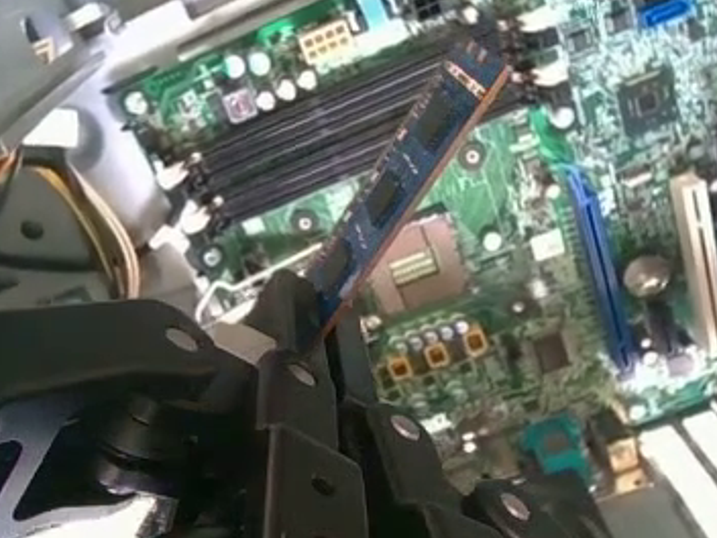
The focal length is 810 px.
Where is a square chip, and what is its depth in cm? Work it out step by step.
Location: (648, 98)
Opposite edges: (622, 114), (674, 92)
Size in the image = √((674 - 622)² + (114 - 92)²) = 56 px
True size ≈ 2.2 cm
Distance from the camera = focal length · true size / size in the image = 810 · 2.2 / 56 = 31.8 cm
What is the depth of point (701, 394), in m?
0.390
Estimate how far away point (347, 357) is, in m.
0.137
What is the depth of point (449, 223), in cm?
34.5
